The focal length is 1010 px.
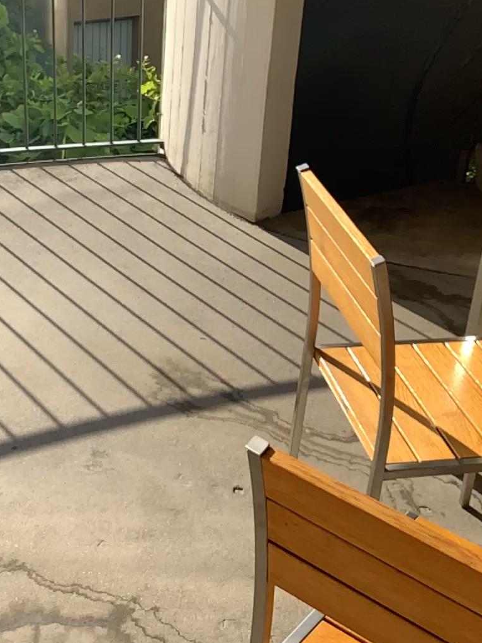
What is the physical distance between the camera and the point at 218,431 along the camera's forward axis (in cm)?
264

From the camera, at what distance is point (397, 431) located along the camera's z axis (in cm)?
190

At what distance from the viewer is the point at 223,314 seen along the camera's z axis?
3208 millimetres

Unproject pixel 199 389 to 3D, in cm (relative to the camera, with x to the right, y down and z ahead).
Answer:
(-12, 19, 282)

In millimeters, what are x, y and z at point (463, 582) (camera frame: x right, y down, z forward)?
(217, 255, 999)

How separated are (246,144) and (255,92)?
0.21 metres

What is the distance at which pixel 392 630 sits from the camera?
112 centimetres

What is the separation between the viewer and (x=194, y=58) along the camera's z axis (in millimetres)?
4079

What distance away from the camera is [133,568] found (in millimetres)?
2148

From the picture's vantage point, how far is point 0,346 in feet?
9.59

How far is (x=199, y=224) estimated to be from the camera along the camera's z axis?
3825 millimetres

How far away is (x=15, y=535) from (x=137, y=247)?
1.58 metres

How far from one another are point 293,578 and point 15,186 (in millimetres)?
3147

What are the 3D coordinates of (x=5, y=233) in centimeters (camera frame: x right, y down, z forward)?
(-85, -32, 361)

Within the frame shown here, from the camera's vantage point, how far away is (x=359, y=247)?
78.1 inches
